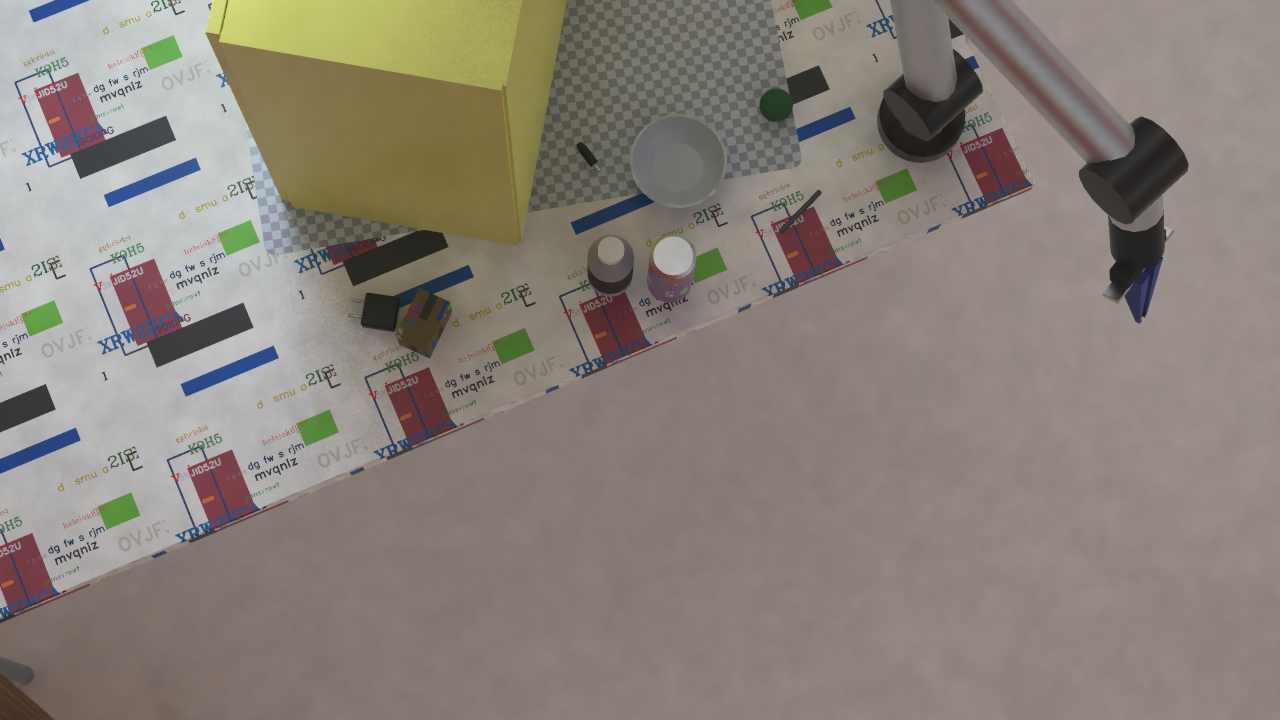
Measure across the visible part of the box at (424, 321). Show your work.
True size ≈ 6.8 cm
Edge pixels: (411, 349), (437, 296)
Size in pixels = √((437 − 411)² + (349 − 296)²) = 59 px
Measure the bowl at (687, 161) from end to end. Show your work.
True size ≈ 11.3 cm
Edge pixels: (630, 161), (726, 161)
Size in pixels = 726 − 630 = 96 px
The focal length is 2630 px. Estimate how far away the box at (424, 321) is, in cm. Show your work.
Distance from the camera = focal length × true size / size in pixels = 2630 × 6.8 / 59 = 303.1 cm
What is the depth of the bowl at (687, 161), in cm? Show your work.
Distance from the camera = focal length × true size / size in pixels = 2630 × 11.3 / 96 = 309.6 cm
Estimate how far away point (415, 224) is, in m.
3.08
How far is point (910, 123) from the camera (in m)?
3.02
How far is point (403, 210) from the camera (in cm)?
302.2
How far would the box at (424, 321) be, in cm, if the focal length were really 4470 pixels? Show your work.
Distance from the camera = focal length × true size / size in pixels = 4470 × 6.8 / 59 = 515.2 cm
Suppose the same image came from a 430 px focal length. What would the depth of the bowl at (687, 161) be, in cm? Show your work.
Distance from the camera = focal length × true size / size in pixels = 430 × 11.3 / 96 = 50.6 cm
